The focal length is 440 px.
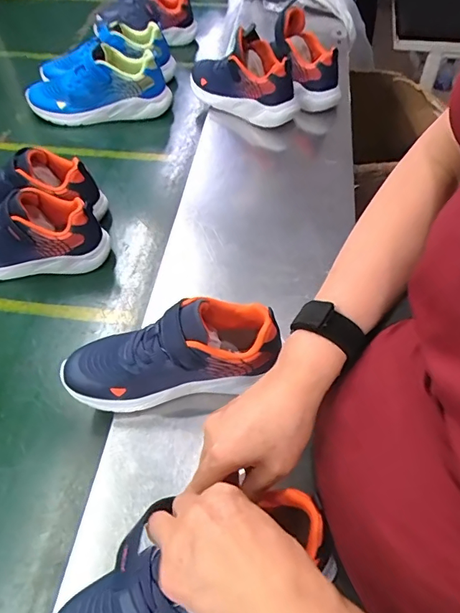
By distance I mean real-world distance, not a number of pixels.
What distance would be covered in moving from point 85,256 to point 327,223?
0.350 meters

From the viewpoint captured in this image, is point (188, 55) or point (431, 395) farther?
point (188, 55)

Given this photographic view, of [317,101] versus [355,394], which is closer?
[355,394]

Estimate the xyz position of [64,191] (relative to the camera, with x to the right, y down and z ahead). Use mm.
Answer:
(-237, -164, 642)

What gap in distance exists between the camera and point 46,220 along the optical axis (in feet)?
2.113

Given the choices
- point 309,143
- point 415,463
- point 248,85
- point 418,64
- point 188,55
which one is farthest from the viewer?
point 418,64

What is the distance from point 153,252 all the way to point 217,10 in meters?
1.040

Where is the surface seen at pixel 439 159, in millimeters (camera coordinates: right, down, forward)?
(149, -105, 316)

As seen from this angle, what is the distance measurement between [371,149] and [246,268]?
3.660 feet

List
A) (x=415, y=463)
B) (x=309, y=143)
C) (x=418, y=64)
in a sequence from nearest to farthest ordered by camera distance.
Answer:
(x=415, y=463) → (x=309, y=143) → (x=418, y=64)

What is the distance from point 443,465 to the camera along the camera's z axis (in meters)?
0.226

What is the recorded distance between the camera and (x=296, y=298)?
0.579 m

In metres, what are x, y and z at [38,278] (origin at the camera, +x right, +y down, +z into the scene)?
(-0.275, -0.040, 0.642)

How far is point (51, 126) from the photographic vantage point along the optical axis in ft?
2.914

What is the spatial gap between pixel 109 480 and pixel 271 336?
217 mm

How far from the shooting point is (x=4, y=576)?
0.416 metres

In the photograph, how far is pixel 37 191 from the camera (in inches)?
24.22

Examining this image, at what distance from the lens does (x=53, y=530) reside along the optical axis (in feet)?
1.431

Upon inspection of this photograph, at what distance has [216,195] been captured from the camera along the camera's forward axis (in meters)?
0.740

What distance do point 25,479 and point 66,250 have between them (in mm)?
295

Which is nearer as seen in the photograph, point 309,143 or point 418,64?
point 309,143

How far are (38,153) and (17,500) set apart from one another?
0.469 m

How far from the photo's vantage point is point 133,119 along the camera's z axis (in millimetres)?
890
